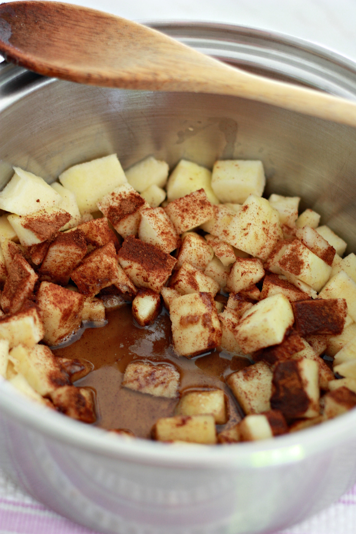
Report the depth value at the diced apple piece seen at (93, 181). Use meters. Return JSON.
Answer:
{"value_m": 0.287}
